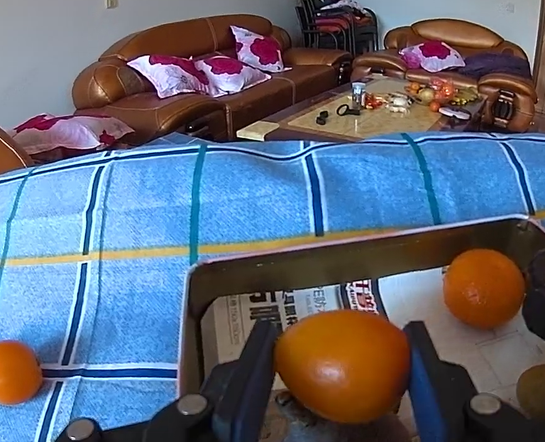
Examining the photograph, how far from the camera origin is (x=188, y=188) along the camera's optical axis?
25.3cm

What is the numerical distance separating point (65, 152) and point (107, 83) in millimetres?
1051

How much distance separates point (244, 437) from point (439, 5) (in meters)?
4.194

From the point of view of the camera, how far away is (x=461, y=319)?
181 millimetres

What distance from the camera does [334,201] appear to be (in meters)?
0.239

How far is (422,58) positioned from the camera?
2.813 m

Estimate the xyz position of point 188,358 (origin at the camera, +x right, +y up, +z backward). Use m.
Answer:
(-0.035, -0.053, -0.143)

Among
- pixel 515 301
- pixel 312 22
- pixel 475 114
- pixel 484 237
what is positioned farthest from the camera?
pixel 312 22

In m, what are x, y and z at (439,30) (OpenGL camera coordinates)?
(1.480, 1.816, -3.033)

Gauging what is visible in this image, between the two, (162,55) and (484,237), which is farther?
(162,55)

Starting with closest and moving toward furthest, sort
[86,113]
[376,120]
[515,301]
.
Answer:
[515,301] → [376,120] → [86,113]

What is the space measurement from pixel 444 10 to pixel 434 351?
13.610ft

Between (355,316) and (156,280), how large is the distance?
0.158 meters

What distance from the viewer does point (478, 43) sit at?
9.358ft

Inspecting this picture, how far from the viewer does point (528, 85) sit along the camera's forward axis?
237.8 centimetres

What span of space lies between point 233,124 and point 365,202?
6.315 ft

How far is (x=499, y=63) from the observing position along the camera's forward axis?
2.602 m

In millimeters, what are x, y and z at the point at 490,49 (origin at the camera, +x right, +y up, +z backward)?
(1897, 1598, -2816)

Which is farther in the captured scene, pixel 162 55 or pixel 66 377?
pixel 162 55

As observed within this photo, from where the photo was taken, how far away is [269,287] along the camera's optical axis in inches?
8.04

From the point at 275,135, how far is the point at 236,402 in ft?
4.440

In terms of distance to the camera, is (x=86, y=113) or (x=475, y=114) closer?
(x=475, y=114)

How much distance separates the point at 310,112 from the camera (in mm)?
1607
